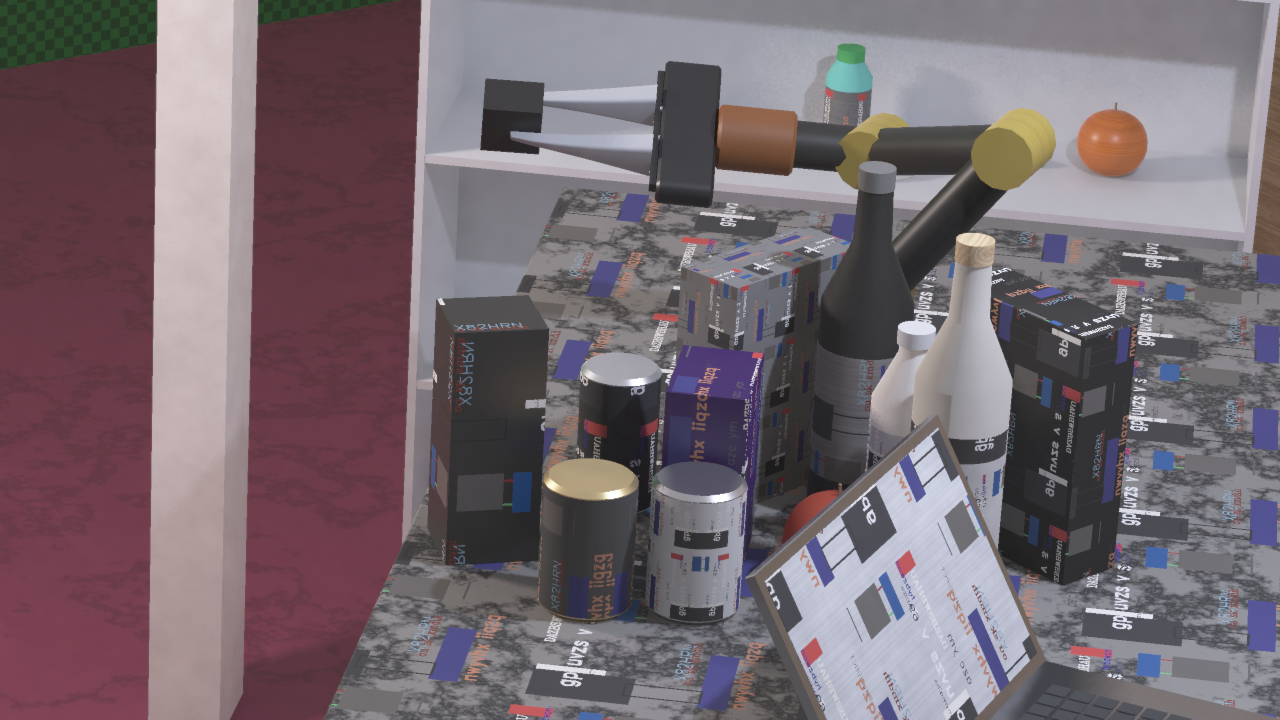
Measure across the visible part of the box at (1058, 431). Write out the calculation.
True size ≈ 23.0 cm
Edges: (1052, 580), (1065, 293)
Size in the image = √((1065 − 1052)² + (580 − 293)²) = 287 px
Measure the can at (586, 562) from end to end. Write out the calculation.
True size ≈ 12.6 cm
Edges: (583, 621), (592, 459)
Size in the image = √((592 − 583)² + (621 − 459)²) = 162 px
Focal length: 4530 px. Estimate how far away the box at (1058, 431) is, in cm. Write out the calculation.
Depth = focal length × true size / size in the image = 4530 × 23.0 / 287 = 363.0 cm
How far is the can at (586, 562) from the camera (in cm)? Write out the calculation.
Depth = focal length × true size / size in the image = 4530 × 12.6 / 162 = 352.3 cm
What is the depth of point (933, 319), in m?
4.150
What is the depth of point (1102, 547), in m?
3.641
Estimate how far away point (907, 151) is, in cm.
382.5
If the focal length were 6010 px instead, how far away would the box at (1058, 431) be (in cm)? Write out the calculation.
Depth = focal length × true size / size in the image = 6010 × 23.0 / 287 = 481.6 cm
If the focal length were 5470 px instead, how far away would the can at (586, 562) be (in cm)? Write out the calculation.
Depth = focal length × true size / size in the image = 5470 × 12.6 / 162 = 425.4 cm
